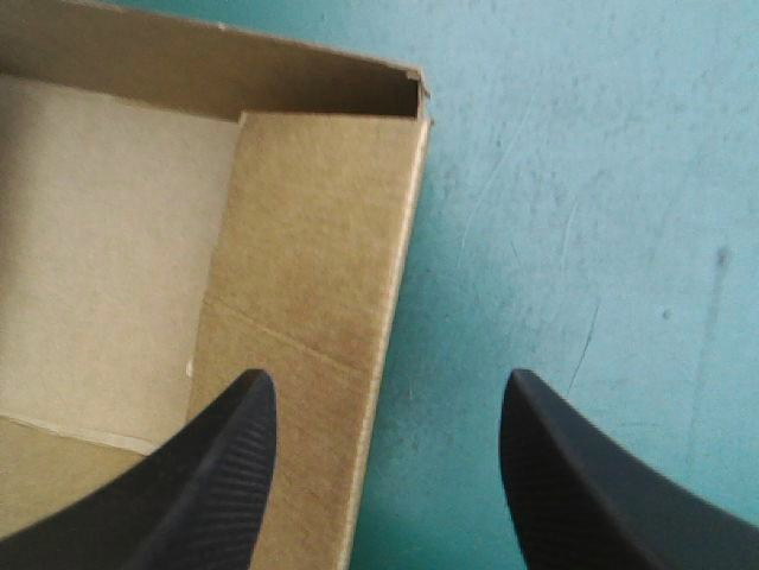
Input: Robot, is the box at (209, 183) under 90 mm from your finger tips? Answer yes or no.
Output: no
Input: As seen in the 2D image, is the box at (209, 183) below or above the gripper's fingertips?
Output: above
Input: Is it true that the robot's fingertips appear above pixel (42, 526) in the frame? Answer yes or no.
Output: yes
